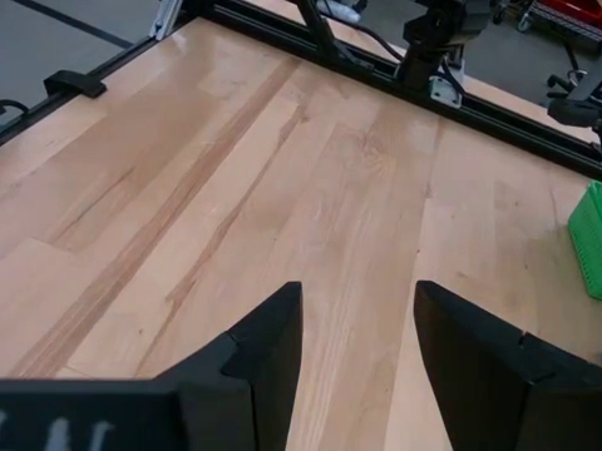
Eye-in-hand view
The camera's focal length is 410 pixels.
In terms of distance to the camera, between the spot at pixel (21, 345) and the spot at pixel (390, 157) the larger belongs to the spot at pixel (390, 157).
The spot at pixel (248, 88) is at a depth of fifty-six centimetres.
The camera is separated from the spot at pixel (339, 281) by thirty-eight centimetres.
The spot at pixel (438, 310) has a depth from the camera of nine centimetres.
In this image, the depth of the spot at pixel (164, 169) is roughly forty-two centimetres.
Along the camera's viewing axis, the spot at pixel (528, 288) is forty-three centimetres out.
